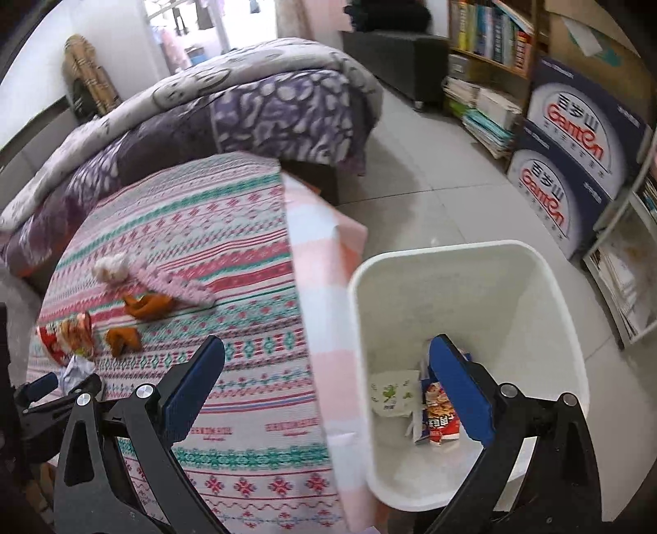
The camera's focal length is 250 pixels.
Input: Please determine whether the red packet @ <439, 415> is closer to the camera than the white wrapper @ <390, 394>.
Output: yes
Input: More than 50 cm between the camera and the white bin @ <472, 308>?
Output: no
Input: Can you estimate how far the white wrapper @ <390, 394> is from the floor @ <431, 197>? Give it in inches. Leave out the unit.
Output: 20.7
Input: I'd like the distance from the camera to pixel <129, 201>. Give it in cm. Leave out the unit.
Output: 36.2
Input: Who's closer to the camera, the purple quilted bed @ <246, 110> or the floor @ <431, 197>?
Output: purple quilted bed
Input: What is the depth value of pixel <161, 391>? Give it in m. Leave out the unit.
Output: 0.063
